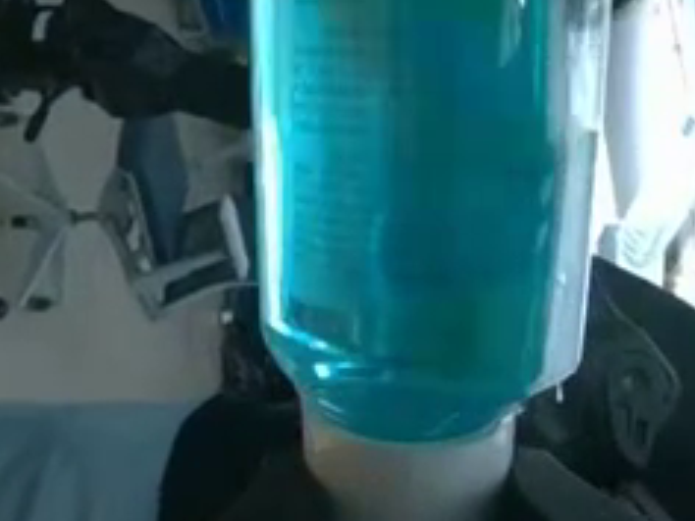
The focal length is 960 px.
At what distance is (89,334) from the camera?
11.196 feet

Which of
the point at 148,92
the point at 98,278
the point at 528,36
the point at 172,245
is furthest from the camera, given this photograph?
the point at 98,278

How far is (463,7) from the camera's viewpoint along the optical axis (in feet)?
0.266

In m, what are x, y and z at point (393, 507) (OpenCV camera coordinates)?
(0.004, 0.025, 0.094)

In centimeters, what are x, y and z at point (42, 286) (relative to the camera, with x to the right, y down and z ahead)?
(-98.6, 8.8, 305.8)

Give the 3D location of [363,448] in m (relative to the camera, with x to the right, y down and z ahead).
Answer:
(0.002, 0.019, 0.093)

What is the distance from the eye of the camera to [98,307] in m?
3.466

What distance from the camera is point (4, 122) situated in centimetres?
296.1

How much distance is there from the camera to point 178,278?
9.636 feet

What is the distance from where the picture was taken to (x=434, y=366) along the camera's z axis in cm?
8.9

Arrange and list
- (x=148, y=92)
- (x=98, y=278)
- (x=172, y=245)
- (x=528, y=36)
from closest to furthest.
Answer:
(x=528, y=36) → (x=148, y=92) → (x=172, y=245) → (x=98, y=278)

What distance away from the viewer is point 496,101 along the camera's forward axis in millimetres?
83

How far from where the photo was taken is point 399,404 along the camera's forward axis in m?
0.090

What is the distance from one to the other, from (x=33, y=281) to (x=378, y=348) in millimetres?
3025

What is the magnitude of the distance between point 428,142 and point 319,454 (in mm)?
34

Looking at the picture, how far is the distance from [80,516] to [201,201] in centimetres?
220.4

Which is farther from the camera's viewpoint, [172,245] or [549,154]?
[172,245]

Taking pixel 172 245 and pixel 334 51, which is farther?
pixel 172 245

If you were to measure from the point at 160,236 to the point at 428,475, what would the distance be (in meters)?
2.879

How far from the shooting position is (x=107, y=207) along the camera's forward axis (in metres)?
2.912

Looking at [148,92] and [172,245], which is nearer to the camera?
[148,92]

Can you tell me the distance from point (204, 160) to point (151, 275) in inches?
15.31

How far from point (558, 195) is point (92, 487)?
81.1 cm
